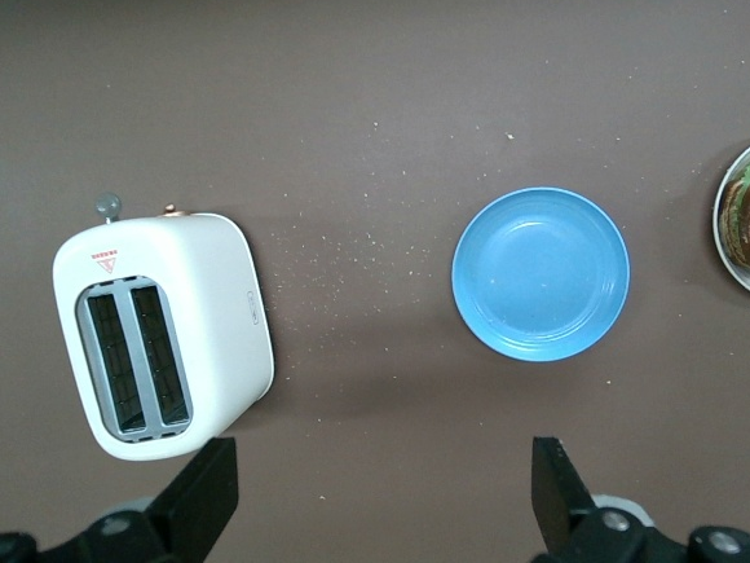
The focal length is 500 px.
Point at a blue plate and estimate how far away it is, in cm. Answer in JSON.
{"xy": [541, 259], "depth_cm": 57.8}
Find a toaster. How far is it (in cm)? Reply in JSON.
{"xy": [159, 294], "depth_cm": 43.9}
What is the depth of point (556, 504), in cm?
12.1
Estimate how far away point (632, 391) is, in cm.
59.6
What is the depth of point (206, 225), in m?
0.519
